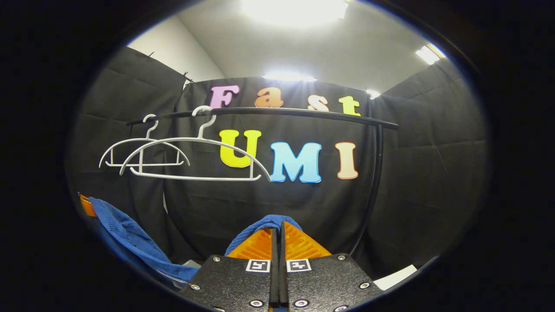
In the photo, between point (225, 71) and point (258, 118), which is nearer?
point (258, 118)

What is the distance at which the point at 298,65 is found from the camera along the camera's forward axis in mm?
2122

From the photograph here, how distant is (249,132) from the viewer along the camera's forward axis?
98.7cm

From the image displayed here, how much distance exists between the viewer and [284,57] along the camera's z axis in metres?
1.928

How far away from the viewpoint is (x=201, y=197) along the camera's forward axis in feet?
2.708

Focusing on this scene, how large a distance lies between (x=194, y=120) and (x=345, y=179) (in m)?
1.291

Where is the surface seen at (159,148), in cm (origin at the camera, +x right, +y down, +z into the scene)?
(-103.0, -10.4, 86.7)

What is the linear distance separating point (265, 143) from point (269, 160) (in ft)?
0.459

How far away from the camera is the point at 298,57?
1.890 m

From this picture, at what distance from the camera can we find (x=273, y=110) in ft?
0.870

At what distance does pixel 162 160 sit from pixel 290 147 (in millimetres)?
1100

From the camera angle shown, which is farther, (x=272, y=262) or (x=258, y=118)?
(x=258, y=118)

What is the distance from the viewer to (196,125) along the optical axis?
97.3cm

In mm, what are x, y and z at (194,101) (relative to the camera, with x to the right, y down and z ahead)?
(-771, -604, 992)

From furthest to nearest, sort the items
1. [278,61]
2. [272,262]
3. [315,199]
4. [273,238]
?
[278,61]
[315,199]
[273,238]
[272,262]

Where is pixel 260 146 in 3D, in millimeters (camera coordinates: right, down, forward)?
(-130, -105, 966)

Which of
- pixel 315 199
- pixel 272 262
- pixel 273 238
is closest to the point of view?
pixel 272 262

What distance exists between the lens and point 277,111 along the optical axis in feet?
0.874

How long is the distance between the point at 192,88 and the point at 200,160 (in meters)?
0.849

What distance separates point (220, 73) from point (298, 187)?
10.317 ft

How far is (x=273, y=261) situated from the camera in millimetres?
72

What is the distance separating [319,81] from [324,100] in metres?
0.257

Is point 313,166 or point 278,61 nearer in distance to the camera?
point 313,166
